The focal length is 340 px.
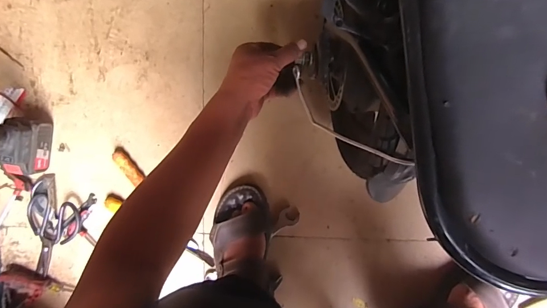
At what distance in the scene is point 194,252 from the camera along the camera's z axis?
2.298ft

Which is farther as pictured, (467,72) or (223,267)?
(223,267)

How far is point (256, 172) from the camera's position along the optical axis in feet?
2.297

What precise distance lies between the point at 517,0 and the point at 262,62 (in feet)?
0.961

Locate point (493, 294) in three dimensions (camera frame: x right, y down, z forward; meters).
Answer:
(0.388, 0.248, 0.642)

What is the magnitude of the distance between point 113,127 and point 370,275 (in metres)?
0.612

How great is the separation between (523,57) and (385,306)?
0.634m

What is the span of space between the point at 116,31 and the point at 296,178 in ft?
1.594

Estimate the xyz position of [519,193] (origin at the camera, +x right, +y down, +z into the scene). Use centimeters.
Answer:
(13.3, 2.1, 19.7)

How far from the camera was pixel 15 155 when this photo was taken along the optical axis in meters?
0.630

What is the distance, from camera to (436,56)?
7.94 inches

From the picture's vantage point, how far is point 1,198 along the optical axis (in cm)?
72.8

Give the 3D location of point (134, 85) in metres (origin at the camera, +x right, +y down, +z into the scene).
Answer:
(-0.293, -0.143, 0.695)

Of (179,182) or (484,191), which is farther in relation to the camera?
(179,182)

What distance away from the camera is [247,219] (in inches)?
25.63

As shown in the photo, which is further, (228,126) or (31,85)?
(31,85)

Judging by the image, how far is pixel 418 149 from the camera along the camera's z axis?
0.220 meters

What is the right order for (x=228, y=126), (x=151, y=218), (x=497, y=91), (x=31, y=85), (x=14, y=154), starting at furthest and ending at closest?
(x=31, y=85), (x=14, y=154), (x=228, y=126), (x=151, y=218), (x=497, y=91)

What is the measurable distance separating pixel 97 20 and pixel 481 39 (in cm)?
72.9

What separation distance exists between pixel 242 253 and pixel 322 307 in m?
0.221

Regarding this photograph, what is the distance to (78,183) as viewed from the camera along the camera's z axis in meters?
0.718

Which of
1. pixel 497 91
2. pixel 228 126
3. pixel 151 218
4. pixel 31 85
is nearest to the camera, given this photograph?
pixel 497 91

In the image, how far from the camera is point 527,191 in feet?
0.645
